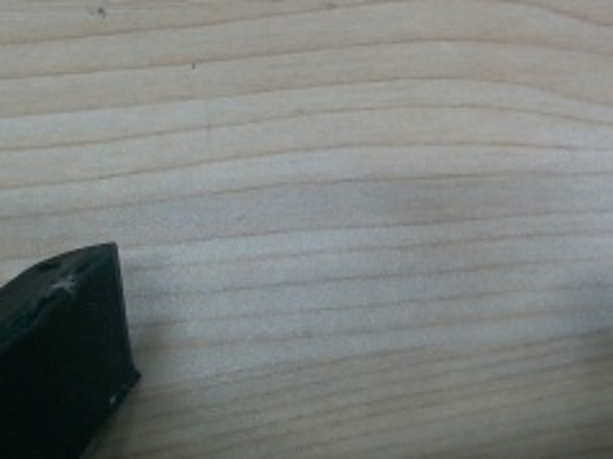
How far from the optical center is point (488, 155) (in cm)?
11.8

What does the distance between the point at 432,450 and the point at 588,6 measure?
0.112 meters

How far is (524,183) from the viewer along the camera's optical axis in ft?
0.375

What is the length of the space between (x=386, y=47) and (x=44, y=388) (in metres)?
0.102

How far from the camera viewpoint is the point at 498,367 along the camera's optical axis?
99 millimetres

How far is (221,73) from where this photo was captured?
0.431 feet

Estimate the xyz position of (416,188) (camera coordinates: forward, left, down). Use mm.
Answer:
(115, -23, -8)

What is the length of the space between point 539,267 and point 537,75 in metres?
0.048

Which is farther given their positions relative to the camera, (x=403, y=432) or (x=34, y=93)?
(x=34, y=93)

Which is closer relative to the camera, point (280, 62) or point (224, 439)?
point (224, 439)

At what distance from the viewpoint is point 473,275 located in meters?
0.107

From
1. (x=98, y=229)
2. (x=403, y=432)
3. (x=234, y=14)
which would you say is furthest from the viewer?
(x=234, y=14)

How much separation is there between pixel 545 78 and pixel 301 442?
0.313 feet

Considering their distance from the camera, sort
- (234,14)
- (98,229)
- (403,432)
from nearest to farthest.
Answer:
(403,432) < (98,229) < (234,14)

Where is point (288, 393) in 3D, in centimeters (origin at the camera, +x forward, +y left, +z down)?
(10.0, 0.3, 3.0)

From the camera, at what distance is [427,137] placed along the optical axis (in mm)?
121

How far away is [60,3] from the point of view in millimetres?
144

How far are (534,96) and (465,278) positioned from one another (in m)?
0.048

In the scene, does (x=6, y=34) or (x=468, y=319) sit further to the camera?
(x=6, y=34)

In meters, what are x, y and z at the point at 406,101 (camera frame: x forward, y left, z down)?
(0.125, -0.023, -0.029)

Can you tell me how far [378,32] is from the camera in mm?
134

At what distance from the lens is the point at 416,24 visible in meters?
0.134
